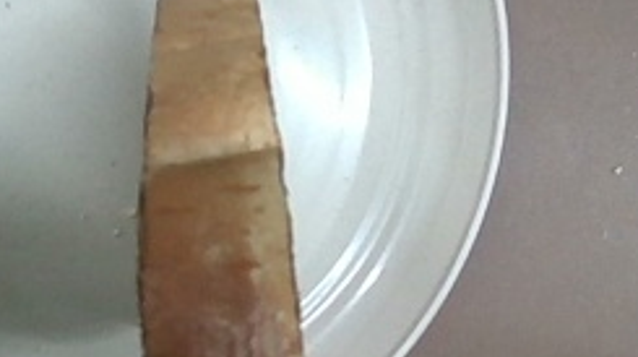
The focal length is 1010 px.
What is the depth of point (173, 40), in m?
0.148
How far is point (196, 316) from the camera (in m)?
0.109
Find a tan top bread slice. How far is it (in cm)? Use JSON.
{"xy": [217, 272], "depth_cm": 11.0}
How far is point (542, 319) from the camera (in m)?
0.352
